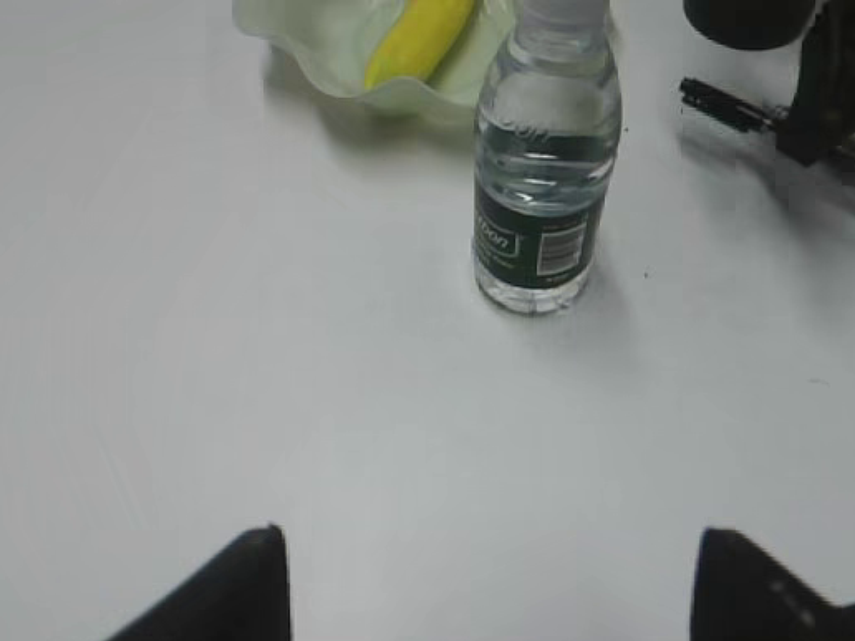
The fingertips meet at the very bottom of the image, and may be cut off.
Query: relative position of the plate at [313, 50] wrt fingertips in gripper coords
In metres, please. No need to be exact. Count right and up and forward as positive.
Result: [-0.10, 0.08, 0.41]
